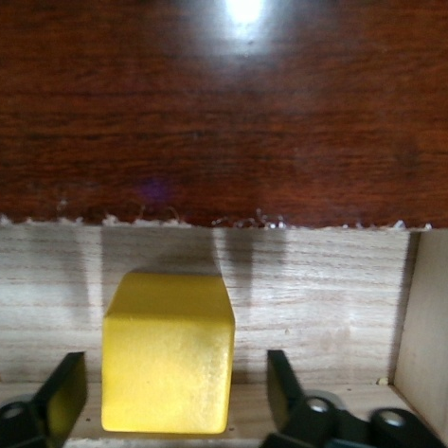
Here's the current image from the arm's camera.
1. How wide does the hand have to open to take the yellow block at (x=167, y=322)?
About 4.9 cm across.
